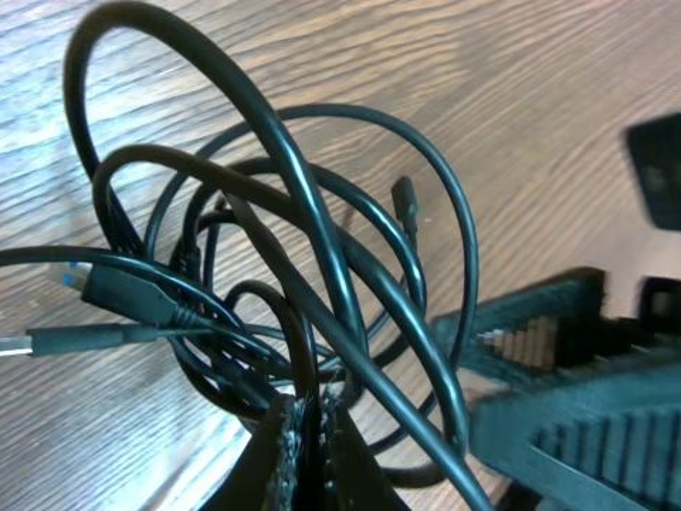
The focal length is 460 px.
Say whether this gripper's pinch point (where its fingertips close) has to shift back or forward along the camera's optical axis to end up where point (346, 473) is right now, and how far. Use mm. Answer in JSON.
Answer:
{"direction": "back", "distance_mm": 32}

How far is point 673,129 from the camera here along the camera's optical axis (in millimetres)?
154

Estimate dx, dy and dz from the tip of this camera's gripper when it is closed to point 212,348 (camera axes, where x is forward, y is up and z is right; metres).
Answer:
(0.066, 0.001, -0.039)

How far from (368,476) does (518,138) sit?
34.7cm

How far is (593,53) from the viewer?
1.344 feet

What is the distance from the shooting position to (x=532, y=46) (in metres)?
0.365

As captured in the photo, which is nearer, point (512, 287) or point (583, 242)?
point (512, 287)

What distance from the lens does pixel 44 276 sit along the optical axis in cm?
19.3

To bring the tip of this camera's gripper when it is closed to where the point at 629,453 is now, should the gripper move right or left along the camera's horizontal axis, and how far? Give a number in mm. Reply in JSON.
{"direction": "right", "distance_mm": 77}

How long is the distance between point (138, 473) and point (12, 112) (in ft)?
0.569

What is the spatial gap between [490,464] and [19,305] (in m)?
0.191

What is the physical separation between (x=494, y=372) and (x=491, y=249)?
164mm

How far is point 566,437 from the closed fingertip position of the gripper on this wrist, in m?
0.067

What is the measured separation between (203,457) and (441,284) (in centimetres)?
18.6

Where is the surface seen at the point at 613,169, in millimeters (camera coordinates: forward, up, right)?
(432, 78, 248)

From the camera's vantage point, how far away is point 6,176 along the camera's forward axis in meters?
0.184

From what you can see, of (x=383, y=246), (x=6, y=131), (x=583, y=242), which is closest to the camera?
(x=6, y=131)

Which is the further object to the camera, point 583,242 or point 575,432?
point 583,242

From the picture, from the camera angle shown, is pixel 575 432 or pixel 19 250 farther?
pixel 19 250

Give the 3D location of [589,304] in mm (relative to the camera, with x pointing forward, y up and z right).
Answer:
(194, -20, 102)

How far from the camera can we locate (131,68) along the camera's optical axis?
20.9 cm

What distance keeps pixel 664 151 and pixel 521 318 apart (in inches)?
3.08

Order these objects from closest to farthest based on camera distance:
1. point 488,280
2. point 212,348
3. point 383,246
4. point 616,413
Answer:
point 616,413 → point 212,348 → point 383,246 → point 488,280

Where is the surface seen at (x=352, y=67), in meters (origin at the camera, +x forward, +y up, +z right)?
(0.275, 0.112, 0.007)

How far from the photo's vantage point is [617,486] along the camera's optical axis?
4.61 inches

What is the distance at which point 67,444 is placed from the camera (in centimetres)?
20.0

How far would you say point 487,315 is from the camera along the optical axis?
0.641ft
